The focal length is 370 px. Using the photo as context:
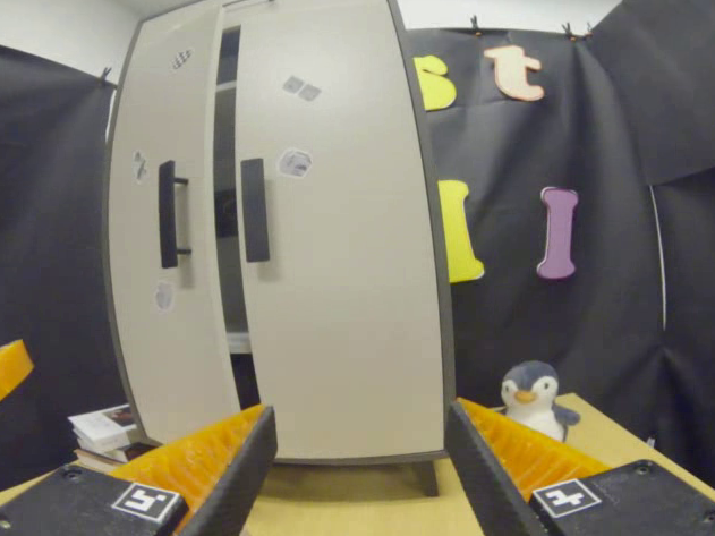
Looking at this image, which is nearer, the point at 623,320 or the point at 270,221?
the point at 270,221

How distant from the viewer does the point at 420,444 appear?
17.62 inches

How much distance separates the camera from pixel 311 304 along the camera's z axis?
456 millimetres

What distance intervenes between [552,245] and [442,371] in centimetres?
69.9

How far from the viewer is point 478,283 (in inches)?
37.84

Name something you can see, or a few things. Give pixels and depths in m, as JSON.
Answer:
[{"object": "cabinet", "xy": [275, 224], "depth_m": 0.458}]

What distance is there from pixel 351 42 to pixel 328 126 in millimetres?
176

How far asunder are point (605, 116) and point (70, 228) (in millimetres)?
1792

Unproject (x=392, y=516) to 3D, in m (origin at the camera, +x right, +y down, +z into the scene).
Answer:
(0.060, 0.458, 0.458)

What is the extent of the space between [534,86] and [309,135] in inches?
35.59

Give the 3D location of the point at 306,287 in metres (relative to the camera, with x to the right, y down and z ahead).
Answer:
(-0.064, 0.028, 0.456)

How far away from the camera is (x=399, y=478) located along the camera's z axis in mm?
585

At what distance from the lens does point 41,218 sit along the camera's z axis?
0.81 meters

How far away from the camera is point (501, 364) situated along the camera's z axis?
0.97 meters

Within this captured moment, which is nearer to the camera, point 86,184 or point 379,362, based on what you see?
point 379,362

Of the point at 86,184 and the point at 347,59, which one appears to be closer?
the point at 347,59

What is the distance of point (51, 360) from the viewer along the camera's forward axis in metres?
0.79

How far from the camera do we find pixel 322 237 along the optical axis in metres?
0.45
